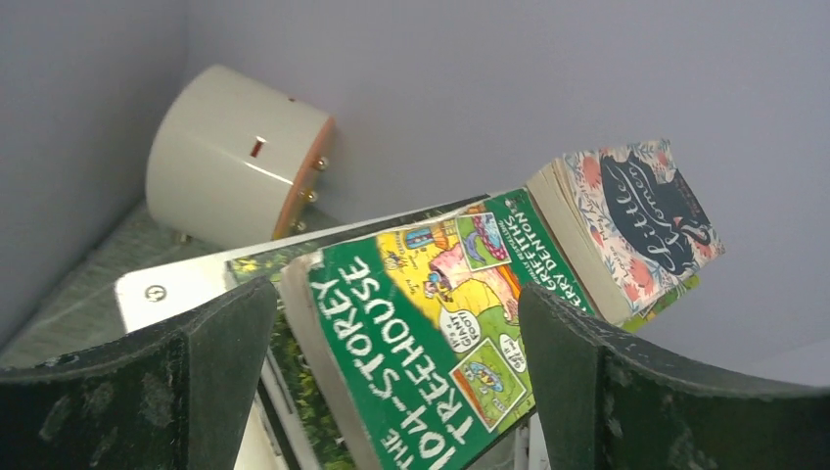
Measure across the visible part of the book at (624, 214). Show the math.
Physical span ~ 12.5 cm
Edges: (591, 151), (666, 292)
Span in pixels = sqrt((666 - 591)**2 + (292 - 151)**2) = 160 px
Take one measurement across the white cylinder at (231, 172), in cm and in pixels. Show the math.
Physical span ~ 22.7 cm
Edges: (202, 239), (269, 87)
Span in pixels = sqrt((269 - 202)**2 + (239 - 87)**2) = 166 px
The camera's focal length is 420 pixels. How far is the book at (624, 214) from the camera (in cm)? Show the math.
Depth = focal length * physical span / span in pixels = 420 * 12.5 / 160 = 32.8 cm
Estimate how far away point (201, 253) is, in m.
0.668
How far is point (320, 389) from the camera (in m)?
0.217
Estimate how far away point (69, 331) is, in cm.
53.7
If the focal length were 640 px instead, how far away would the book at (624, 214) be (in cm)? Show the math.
Depth = focal length * physical span / span in pixels = 640 * 12.5 / 160 = 50.0 cm
